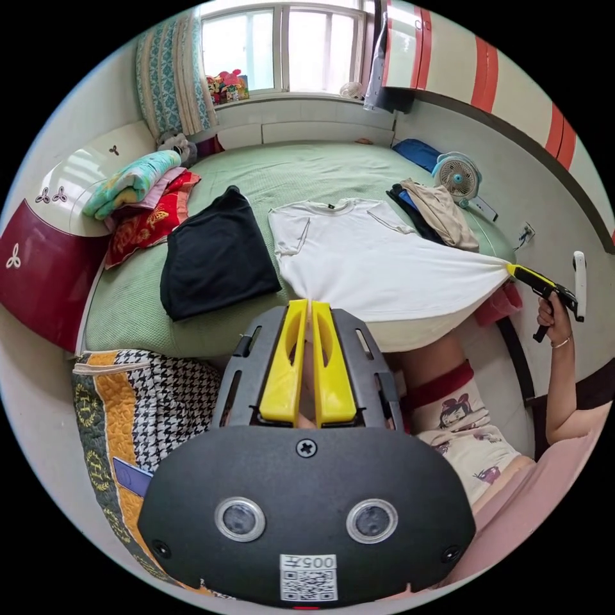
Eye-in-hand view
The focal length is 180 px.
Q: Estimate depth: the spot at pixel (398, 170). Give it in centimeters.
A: Close to 103.6 cm.
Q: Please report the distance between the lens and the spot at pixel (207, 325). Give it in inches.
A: That's 18.3 in.
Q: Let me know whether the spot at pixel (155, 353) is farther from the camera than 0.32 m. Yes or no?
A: yes
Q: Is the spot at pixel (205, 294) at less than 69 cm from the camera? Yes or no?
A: yes
